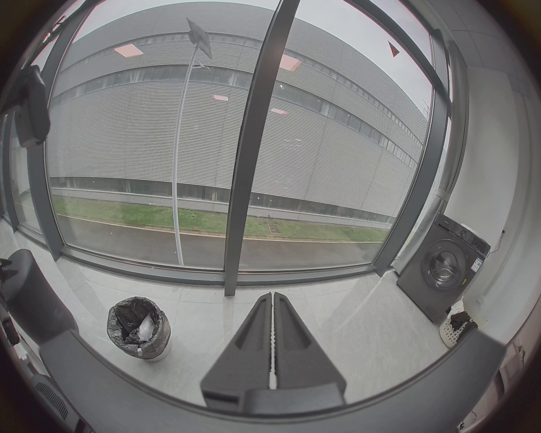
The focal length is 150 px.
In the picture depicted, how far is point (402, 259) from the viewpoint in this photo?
1249 mm

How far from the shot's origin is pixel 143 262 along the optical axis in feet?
2.460

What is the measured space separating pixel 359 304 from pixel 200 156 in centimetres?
140.1

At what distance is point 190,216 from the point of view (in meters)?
0.714

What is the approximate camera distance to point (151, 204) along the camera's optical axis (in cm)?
63.2

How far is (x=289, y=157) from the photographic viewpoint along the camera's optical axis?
67.4 cm

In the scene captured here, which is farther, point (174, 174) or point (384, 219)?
point (384, 219)

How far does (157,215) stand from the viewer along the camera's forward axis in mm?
666

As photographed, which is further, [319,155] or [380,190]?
[380,190]

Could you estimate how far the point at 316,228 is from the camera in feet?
3.027

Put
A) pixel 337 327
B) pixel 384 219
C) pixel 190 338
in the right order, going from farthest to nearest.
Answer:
pixel 384 219 → pixel 337 327 → pixel 190 338

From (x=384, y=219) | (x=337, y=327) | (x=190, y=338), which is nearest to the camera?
(x=190, y=338)

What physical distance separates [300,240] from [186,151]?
32.12 inches

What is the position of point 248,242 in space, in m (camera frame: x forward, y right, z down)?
(0.850, -0.130, 0.150)

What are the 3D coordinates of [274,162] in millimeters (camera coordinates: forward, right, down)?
(673, 18, -259)

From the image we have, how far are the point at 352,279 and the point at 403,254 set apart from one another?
75.9 cm

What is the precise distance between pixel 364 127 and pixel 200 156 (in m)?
0.885

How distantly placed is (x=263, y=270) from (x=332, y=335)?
608 mm

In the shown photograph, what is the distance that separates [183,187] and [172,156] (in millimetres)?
160

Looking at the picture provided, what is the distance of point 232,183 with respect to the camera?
2.203ft

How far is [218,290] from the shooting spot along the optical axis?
0.822 metres

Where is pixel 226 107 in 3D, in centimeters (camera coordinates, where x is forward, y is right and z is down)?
(51.9, -18.3, -46.3)

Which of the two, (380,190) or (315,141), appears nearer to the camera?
(315,141)
